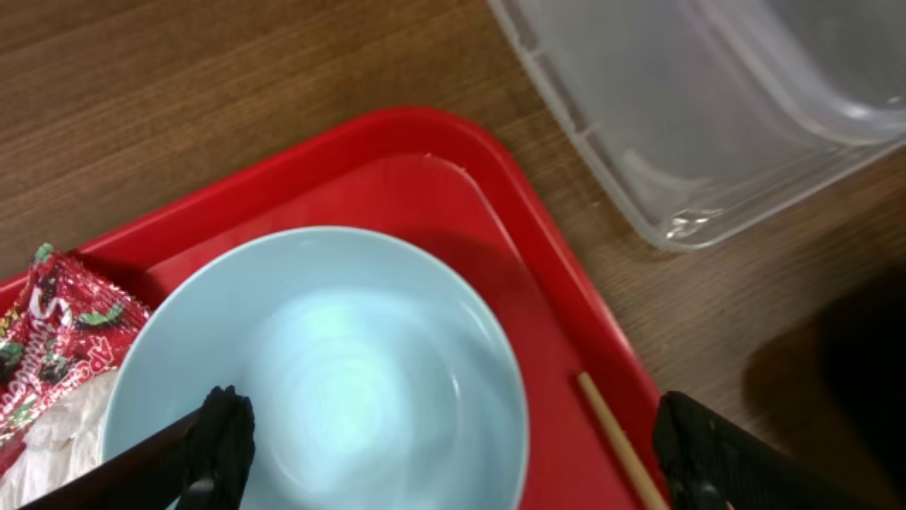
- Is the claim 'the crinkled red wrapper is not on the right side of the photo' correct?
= yes
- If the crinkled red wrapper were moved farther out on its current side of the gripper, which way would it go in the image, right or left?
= left
